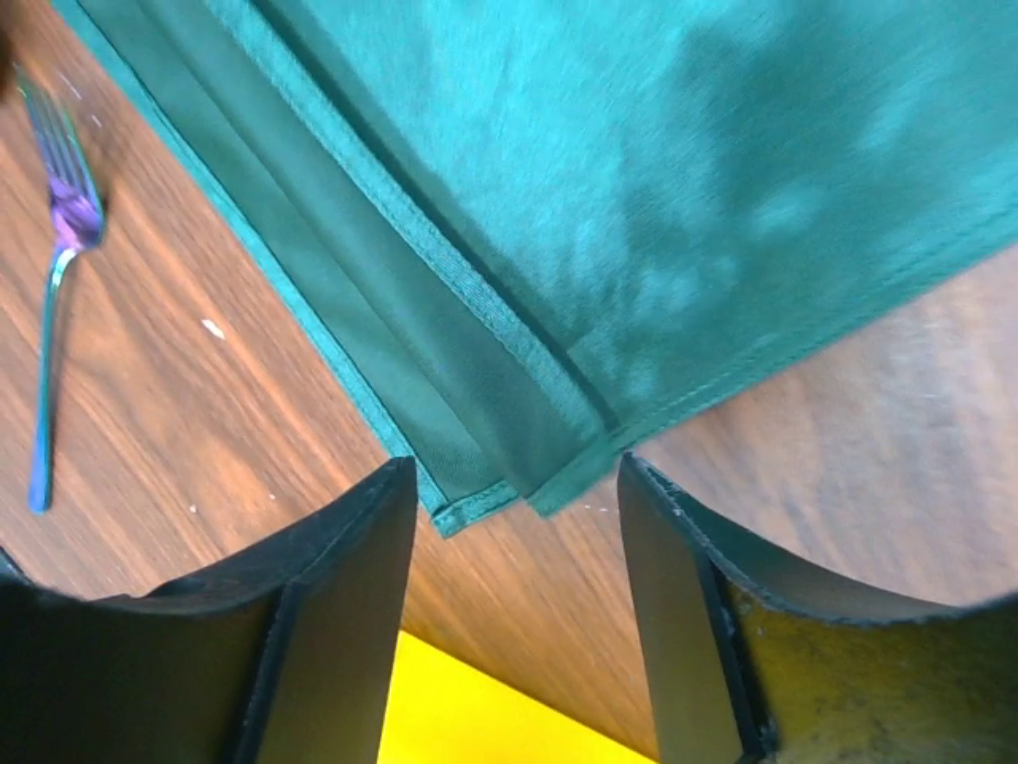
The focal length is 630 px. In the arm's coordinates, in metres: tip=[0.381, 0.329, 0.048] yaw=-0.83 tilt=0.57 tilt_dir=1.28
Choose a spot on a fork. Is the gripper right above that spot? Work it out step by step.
Fork: pixel (75, 206)
Spot straight below the gripper: (556, 408)
Gap right in the image ≈ -0.170 m
Gap up in the image ≈ 0.051 m
Image right, in the arm's axes = (cos(yaw), sin(yaw)) = (cos(-0.83), sin(-0.83)) = (0.675, -0.738)
Image up, in the arm's axes = (-sin(yaw), cos(yaw)) = (0.738, 0.675)
Move = gap right * image right + gap up * image up = -0.170 * (0.675, -0.738) + 0.051 * (0.738, 0.675) = (-0.077, 0.160) m
New position = tip + move = (0.381, 0.329) + (-0.077, 0.160) = (0.304, 0.489) m
Length of the move = sqrt((-0.077)^2 + 0.160^2) = 0.178 m
Lined up (within 0.02 m)? 0.178 >= 0.02, so no
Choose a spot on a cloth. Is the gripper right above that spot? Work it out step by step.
Cloth: pixel (549, 223)
Spot straight below the gripper: (556, 408)
Gap right in the image ≈ -0.003 m
Gap up in the image ≈ 0.052 m
Image right, in the arm's axes = (cos(yaw), sin(yaw)) = (cos(-0.83), sin(-0.83)) = (0.675, -0.738)
Image up, in the arm's axes = (-sin(yaw), cos(yaw)) = (0.738, 0.675)
Move = gap right * image right + gap up * image up = -0.003 * (0.675, -0.738) + 0.052 * (0.738, 0.675) = (0.036, 0.037) m
New position = tip + move = (0.381, 0.329) + (0.036, 0.037) = (0.417, 0.366) m
Length of the move = sqrt(0.036^2 + 0.037^2) = 0.052 m
Lined up (within 0.02 m)? 0.052 >= 0.02, so no
